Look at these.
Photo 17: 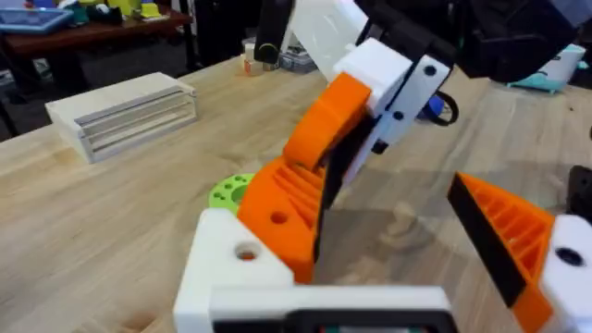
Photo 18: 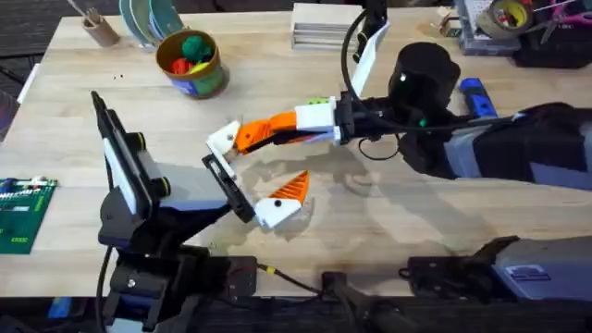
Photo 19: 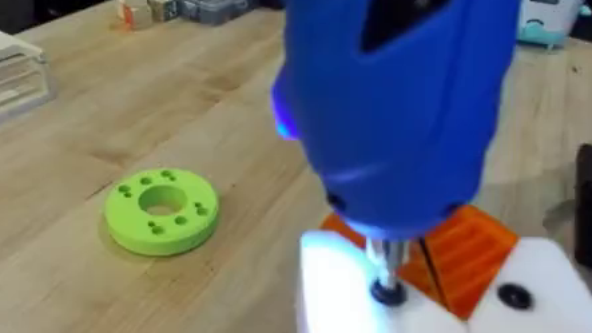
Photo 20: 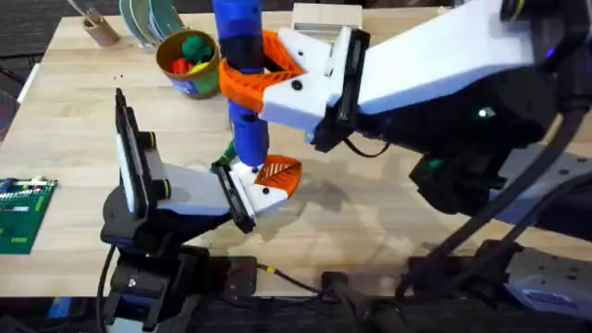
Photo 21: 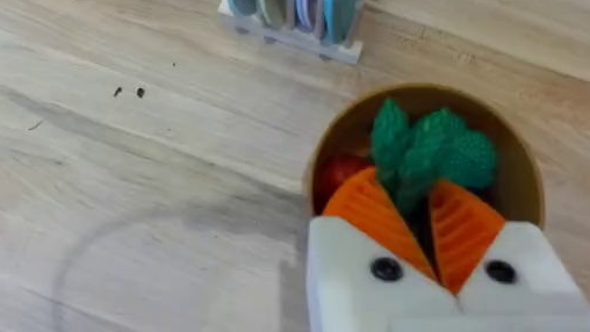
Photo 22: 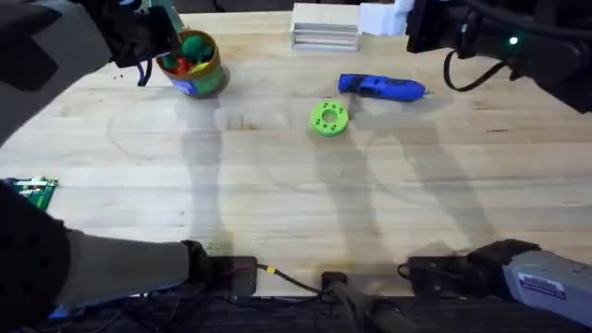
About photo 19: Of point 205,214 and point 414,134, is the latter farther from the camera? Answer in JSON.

{"result": false}

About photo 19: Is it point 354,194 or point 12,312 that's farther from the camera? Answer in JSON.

{"result": "point 12,312"}

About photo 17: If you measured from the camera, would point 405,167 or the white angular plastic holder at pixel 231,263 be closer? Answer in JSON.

{"result": "white angular plastic holder at pixel 231,263"}

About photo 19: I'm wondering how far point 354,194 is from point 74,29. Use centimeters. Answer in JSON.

{"result_cm": 68.0}

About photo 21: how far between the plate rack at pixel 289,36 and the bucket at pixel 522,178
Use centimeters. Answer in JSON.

{"result_cm": 21.3}

